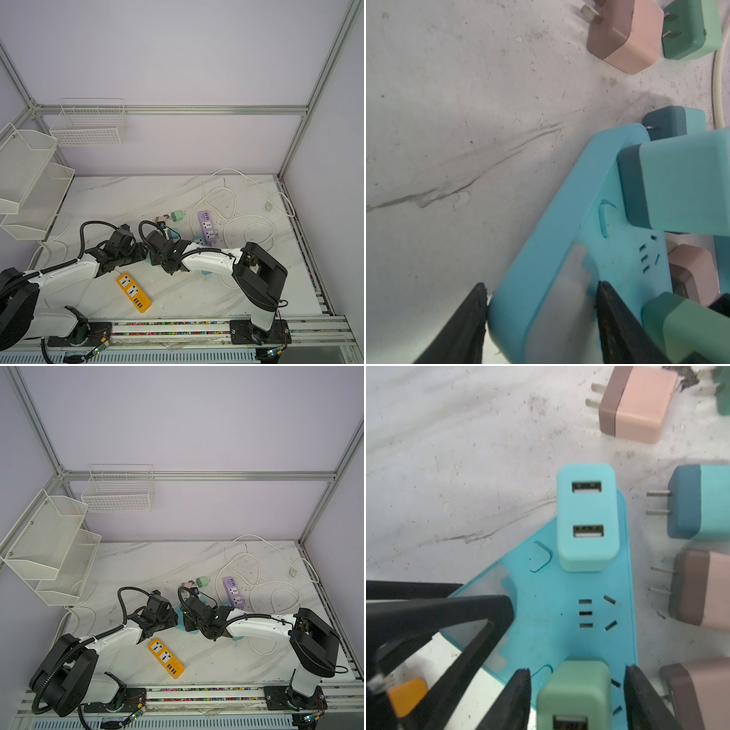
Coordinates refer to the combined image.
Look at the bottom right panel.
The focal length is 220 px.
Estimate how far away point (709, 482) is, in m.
0.132
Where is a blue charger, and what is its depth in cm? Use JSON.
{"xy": [712, 502], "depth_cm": 13.1}
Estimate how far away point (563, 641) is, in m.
0.123
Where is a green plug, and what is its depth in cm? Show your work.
Pixel: (572, 689)
Opposite edges: (536, 707), (610, 707)
Size in the image = 610 - 536 = 74 px
True size ~ 2.6 cm
Distance from the camera = focal length * true size / size in the image = 220 * 2.6 / 74 = 7.7 cm
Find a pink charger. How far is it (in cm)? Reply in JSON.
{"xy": [635, 404], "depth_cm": 15.1}
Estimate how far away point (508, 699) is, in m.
0.076
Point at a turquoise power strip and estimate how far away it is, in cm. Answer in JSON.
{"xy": [554, 614], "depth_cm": 12.6}
